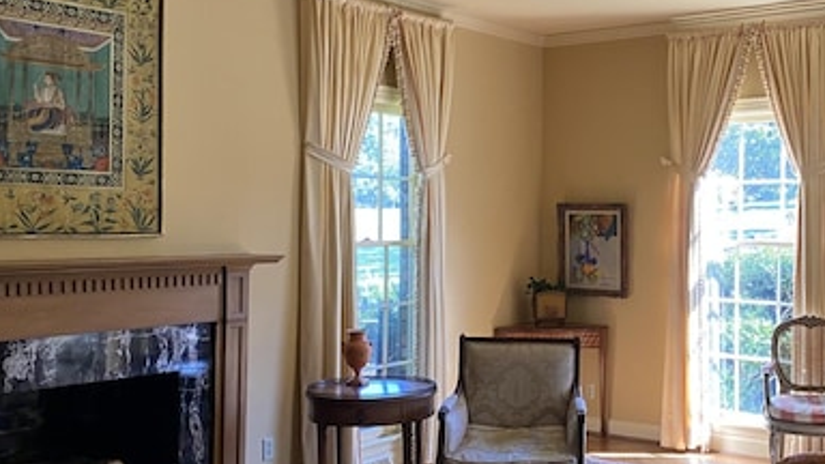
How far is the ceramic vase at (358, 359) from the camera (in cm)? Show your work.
Opposite edges: (356, 328), (356, 384)
Physical size ≈ 27.8 cm
Size in pixels = 384 − 328 = 56 px
Focal length ≈ 980 px
Depth = focal length × physical size / size in pixels = 980 × 27.8 / 56 = 486.5 cm
